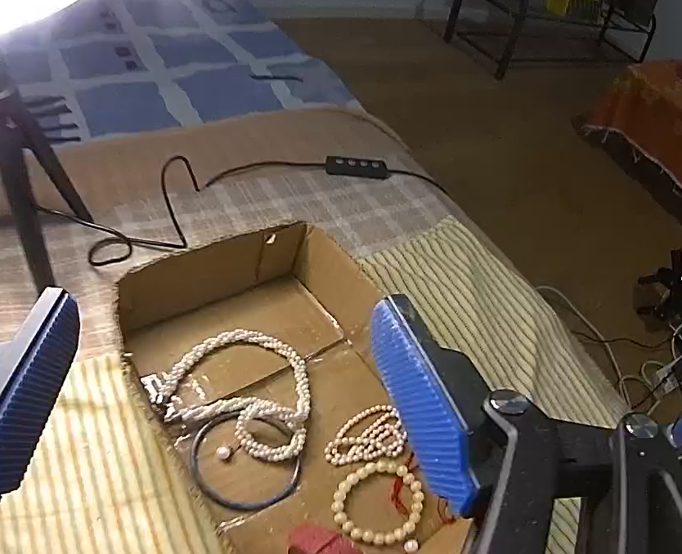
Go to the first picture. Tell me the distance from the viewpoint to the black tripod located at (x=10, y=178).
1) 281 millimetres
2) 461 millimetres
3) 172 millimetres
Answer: 1
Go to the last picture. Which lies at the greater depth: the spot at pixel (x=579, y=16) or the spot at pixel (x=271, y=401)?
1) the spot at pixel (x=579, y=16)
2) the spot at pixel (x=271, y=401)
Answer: 1
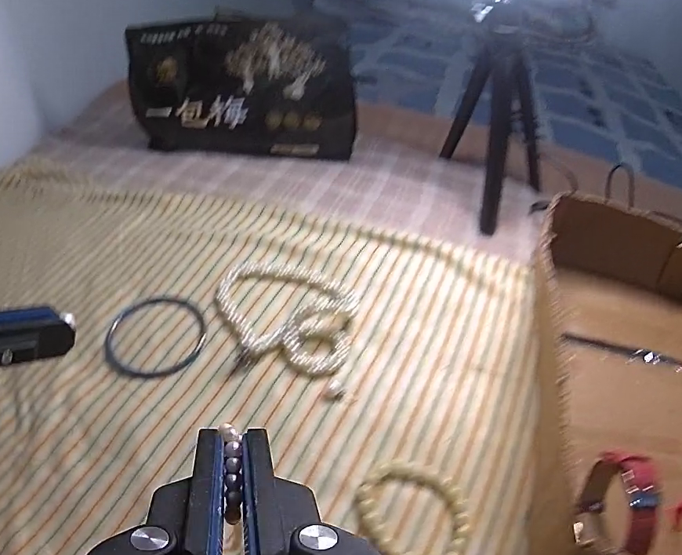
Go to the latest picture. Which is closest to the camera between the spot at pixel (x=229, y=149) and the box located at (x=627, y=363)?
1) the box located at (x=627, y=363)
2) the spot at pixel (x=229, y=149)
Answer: 1
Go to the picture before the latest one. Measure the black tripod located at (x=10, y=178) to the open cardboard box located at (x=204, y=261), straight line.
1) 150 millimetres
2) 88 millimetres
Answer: 1
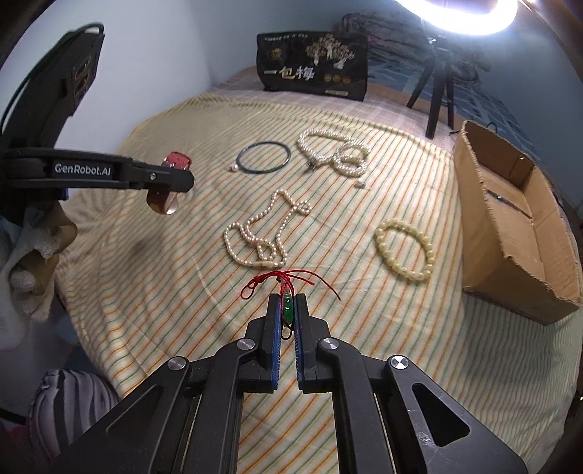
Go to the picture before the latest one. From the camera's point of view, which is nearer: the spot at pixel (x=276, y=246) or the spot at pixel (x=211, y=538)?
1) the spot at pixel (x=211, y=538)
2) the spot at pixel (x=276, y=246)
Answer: 1
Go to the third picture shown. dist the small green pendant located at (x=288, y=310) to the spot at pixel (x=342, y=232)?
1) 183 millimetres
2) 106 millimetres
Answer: 2
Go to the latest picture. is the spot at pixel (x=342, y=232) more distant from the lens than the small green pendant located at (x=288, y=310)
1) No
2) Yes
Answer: 2
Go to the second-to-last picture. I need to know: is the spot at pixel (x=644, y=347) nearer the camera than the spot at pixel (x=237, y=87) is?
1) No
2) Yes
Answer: 2
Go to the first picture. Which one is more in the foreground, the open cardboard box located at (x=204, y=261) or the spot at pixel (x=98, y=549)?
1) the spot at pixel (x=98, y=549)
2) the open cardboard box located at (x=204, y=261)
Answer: 1
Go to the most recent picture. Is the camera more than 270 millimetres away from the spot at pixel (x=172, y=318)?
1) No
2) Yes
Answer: 1
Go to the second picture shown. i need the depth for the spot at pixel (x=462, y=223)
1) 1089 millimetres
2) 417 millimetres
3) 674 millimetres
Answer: 2
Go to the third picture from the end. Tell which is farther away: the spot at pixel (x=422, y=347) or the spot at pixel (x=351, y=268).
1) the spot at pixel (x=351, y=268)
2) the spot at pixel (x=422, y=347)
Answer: 1
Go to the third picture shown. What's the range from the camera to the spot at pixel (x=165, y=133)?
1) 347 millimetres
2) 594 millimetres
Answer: 1
